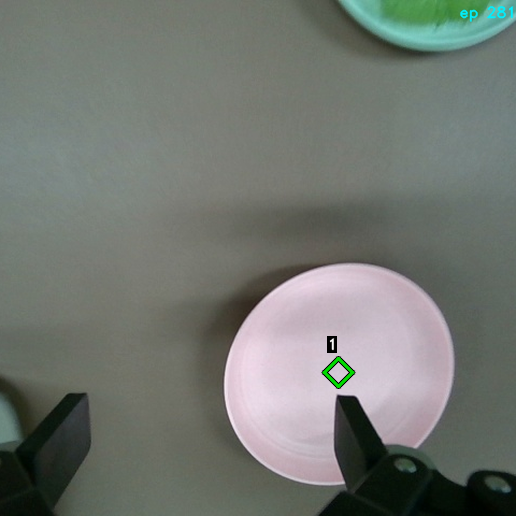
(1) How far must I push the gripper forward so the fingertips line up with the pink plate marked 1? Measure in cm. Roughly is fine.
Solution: about 20 cm
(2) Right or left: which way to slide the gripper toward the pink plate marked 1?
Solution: right
